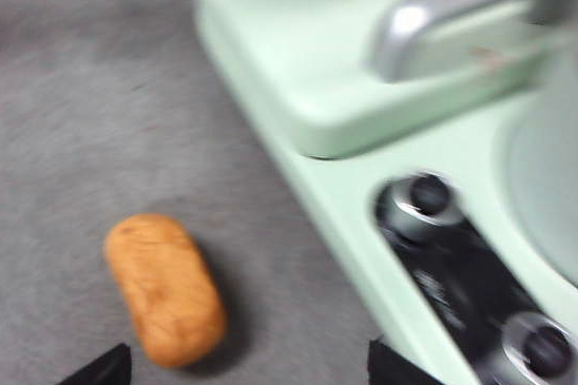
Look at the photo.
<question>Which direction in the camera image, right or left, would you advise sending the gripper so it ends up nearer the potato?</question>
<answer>left</answer>
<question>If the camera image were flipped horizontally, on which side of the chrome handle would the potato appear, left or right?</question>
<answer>right</answer>
